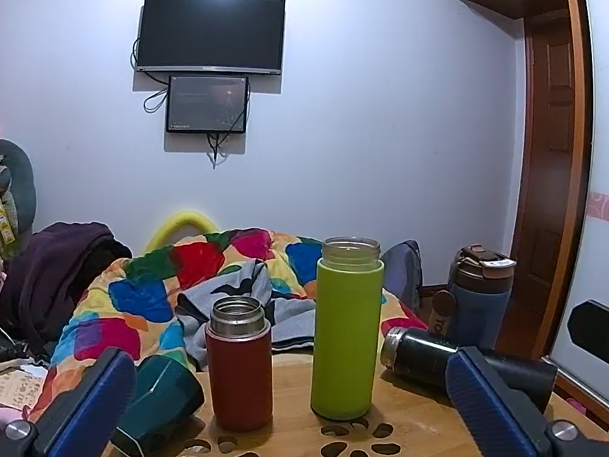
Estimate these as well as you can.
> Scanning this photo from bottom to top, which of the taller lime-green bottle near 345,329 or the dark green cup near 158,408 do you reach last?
the taller lime-green bottle
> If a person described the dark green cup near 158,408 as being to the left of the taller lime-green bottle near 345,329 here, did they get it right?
yes
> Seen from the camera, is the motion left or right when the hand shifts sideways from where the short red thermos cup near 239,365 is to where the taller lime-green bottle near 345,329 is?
right
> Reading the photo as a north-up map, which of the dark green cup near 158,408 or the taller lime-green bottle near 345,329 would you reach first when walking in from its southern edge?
the dark green cup
